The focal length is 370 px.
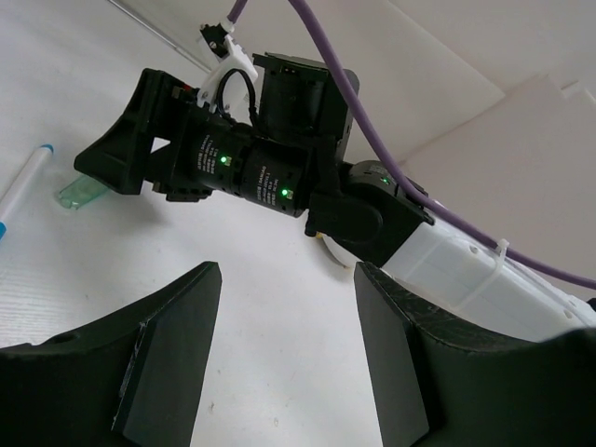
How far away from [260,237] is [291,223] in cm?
10.2

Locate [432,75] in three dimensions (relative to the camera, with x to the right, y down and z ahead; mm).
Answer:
(277, -321, 758)

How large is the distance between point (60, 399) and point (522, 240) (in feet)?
2.877

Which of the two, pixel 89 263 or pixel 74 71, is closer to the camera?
pixel 89 263

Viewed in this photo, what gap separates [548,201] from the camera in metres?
0.749

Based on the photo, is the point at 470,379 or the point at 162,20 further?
the point at 162,20

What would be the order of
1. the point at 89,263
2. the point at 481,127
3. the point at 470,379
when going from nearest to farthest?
the point at 470,379
the point at 89,263
the point at 481,127

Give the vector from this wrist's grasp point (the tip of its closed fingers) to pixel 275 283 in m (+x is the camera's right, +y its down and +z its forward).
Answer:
(-0.029, 0.059, 0.353)

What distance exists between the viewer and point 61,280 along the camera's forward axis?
0.947 feet

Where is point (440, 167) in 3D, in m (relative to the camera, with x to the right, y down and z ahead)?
(0.355, -0.157, 0.925)

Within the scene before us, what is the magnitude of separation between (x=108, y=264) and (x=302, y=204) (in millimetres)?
186

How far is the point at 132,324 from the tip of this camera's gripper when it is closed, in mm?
74

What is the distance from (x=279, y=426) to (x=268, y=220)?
0.283 meters

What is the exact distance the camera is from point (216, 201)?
1.583ft

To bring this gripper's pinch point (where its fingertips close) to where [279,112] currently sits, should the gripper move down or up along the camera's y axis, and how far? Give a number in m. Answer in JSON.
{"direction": "up", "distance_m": 0.099}

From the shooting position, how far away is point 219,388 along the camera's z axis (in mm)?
359

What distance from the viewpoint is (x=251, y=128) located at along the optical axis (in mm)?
295

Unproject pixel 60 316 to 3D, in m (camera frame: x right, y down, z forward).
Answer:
(-0.184, 0.067, 0.277)

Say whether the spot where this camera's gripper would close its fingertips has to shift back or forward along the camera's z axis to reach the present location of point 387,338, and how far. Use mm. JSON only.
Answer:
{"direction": "back", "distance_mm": 56}

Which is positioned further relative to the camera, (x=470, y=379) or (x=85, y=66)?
(x=85, y=66)

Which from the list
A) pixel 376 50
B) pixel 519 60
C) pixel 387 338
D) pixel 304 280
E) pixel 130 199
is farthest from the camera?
pixel 519 60

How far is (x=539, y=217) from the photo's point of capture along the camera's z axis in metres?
0.755

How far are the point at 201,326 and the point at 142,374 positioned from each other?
44 mm

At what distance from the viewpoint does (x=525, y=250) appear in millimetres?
761

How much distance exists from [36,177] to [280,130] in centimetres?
21.8

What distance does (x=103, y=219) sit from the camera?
1.121 feet

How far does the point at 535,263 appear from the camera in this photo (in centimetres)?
29.4
